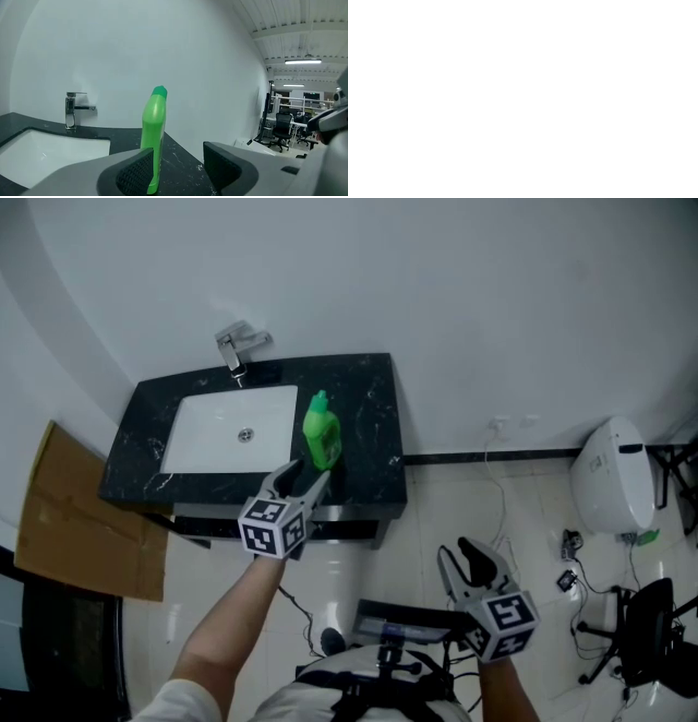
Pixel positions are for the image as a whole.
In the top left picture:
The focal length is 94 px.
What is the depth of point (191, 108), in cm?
75.0
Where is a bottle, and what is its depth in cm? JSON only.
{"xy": [153, 127], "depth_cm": 14.8}
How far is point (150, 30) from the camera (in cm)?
50.8
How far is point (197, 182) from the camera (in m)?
0.20
